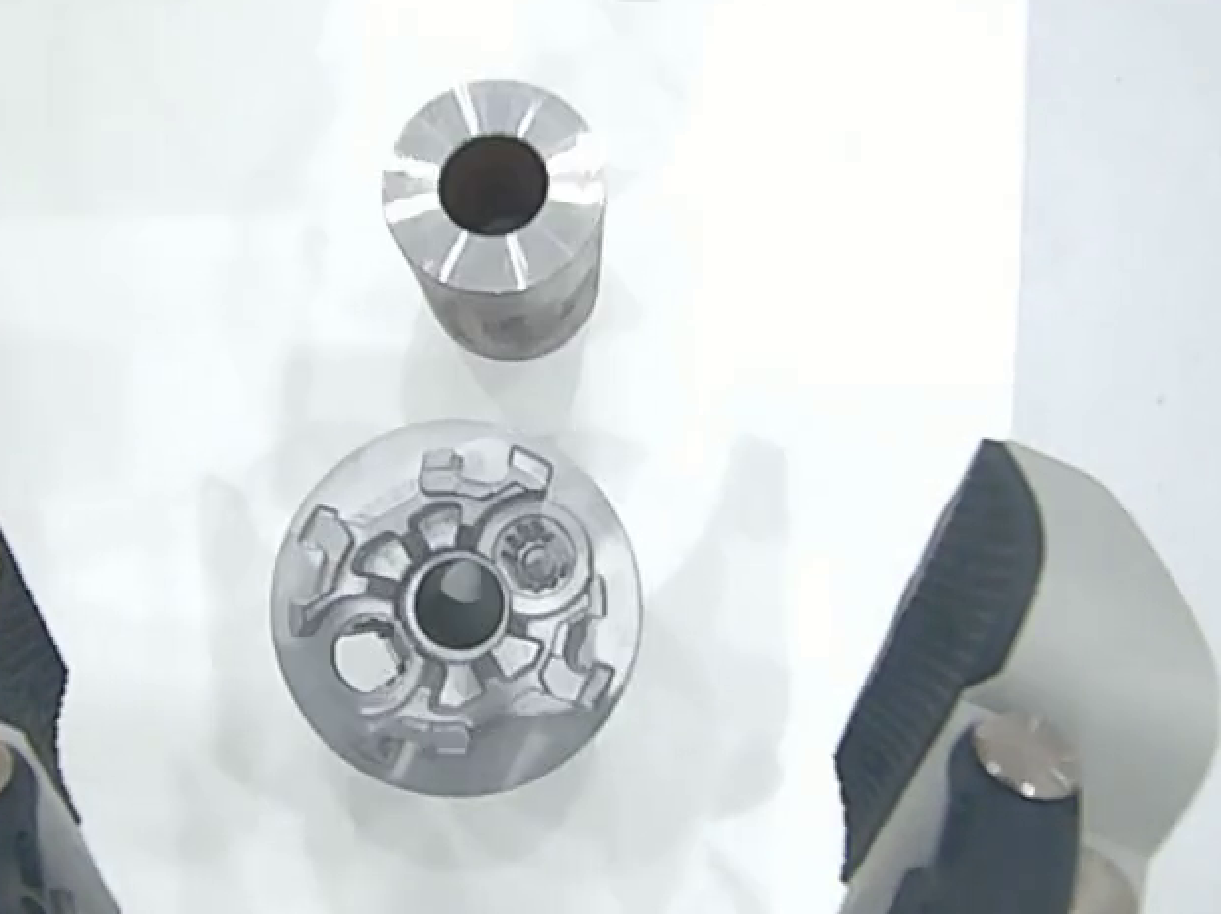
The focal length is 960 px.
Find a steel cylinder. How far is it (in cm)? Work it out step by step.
Position in the image: (493, 212)
Endpoints: (385, 211), (602, 227)
Apparent size = sqrt((602 - 385)^2 + (227 - 211)^2) = 218 px
Physical size ≈ 3.7 cm
Depth = focal length * physical size / apparent size = 960 * 3.7 / 218 = 16.3 cm
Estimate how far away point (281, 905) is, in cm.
20.2
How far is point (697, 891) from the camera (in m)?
0.20
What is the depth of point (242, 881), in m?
0.20
